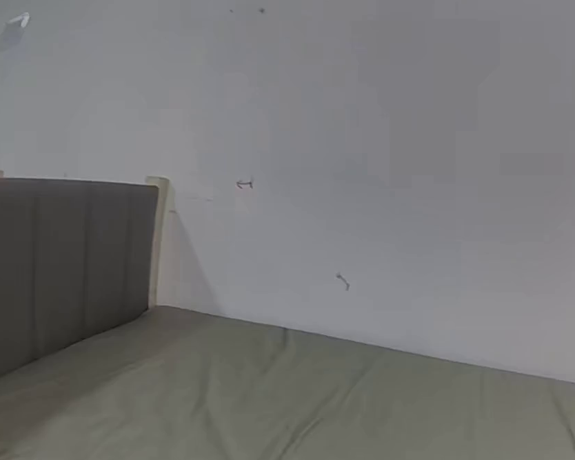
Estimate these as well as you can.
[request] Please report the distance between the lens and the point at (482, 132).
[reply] I'd say 0.981 m.
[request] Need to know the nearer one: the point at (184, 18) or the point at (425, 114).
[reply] The point at (425, 114) is in front.
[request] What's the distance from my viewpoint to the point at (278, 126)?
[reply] About 1.131 m from the camera.
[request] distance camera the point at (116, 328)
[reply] Somewhere near 0.972 m.
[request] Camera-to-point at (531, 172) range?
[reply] Maybe 0.944 m.
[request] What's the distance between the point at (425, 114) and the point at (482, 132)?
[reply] I'd say 0.164 m.
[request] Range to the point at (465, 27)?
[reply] 0.991 m or so.
